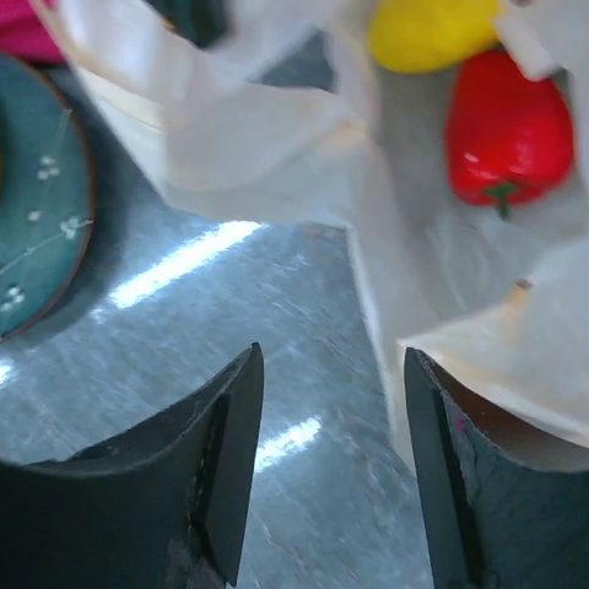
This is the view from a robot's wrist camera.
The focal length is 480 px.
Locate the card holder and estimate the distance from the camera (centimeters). Not in this picture.
